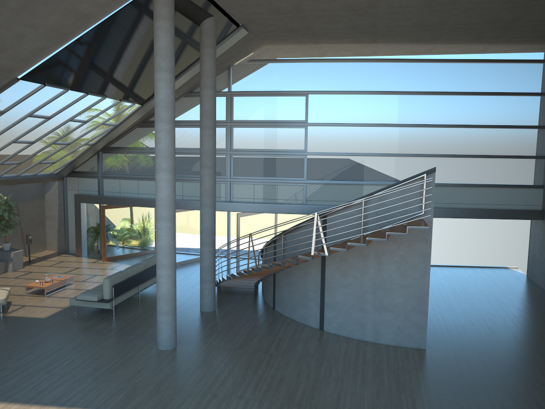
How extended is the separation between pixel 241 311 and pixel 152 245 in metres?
7.48

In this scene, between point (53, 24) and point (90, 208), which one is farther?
point (90, 208)

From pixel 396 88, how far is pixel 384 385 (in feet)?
30.5

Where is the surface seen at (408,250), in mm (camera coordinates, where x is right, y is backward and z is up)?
(2688, -9329, -899)

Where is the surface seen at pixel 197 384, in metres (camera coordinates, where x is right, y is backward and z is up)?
(-1.25, -7.87, -3.00)

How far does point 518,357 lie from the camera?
30.1 feet

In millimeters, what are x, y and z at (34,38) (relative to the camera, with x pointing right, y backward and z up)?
(-4193, -8310, 2928)

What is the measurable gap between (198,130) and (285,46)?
12.5 feet

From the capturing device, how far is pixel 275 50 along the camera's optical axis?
15076 mm

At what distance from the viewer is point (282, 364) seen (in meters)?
8.68

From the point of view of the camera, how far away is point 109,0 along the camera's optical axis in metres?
8.31

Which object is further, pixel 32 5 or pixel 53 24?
pixel 53 24

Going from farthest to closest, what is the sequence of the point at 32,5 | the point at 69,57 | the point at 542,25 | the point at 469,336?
the point at 542,25 → the point at 469,336 → the point at 69,57 → the point at 32,5

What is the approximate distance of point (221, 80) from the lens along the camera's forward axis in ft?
49.0

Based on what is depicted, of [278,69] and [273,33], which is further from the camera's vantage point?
[278,69]

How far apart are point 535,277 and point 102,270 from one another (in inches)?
539

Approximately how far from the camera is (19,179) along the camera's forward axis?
49.1 feet

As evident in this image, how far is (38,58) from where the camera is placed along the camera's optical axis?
9.02 meters

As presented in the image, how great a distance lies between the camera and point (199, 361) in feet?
28.7

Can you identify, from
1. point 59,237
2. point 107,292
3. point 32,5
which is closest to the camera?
point 32,5

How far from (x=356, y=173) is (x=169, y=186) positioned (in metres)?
7.30

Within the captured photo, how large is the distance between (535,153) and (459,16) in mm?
5521

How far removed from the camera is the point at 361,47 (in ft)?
47.4
